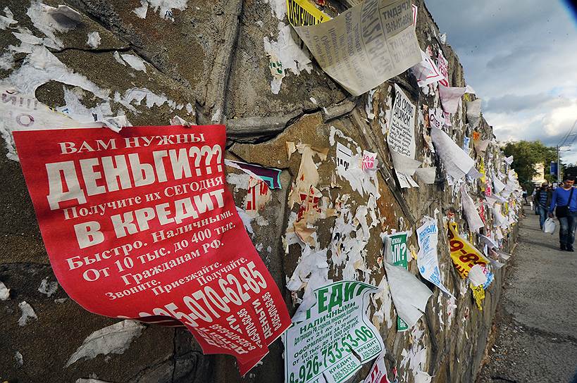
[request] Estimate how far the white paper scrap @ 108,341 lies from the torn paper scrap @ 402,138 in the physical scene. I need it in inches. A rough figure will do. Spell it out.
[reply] Twenty-eight inches.
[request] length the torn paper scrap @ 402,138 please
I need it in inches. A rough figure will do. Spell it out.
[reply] Nine inches.
